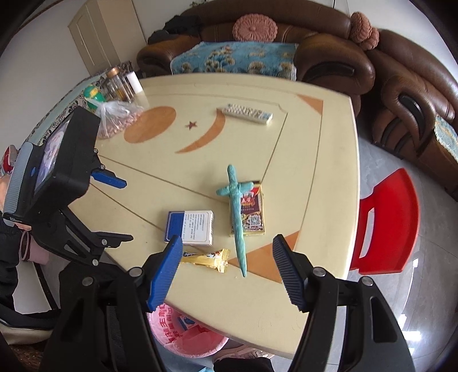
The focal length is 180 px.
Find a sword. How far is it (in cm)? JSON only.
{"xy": [238, 215], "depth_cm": 28.8}
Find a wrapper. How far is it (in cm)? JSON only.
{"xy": [207, 259], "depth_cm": 26.0}
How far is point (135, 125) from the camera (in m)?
0.540
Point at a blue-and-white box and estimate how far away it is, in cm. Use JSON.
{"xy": [190, 227], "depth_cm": 30.0}
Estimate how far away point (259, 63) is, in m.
0.833
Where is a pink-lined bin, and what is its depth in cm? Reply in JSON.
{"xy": [186, 338], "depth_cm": 43.6}
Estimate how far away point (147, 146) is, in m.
0.462
